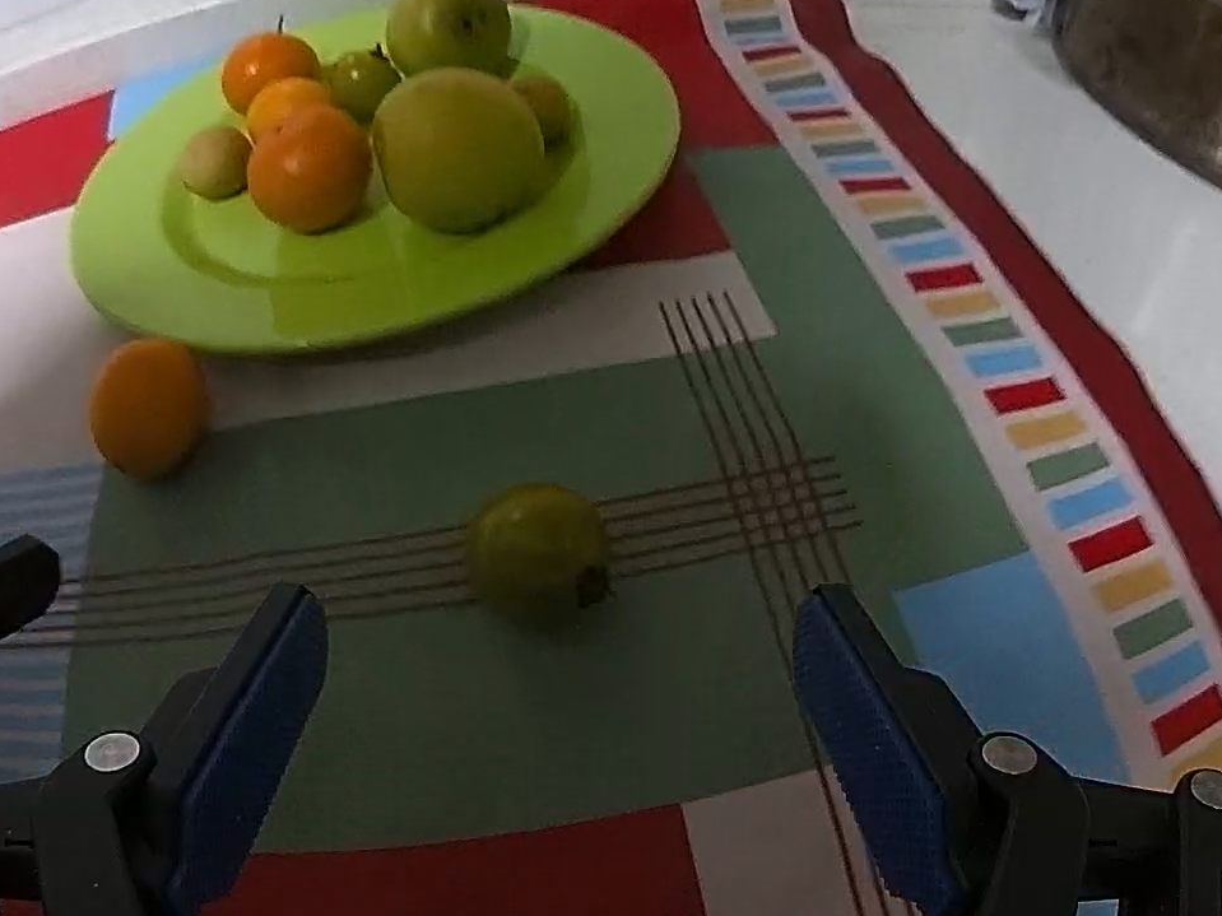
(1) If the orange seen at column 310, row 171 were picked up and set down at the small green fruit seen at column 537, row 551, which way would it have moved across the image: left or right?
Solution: right
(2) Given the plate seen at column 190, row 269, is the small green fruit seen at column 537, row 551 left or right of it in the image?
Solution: right
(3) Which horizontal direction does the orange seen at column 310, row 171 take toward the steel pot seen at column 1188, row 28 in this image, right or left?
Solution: right
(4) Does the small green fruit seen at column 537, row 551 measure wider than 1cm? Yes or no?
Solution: Yes
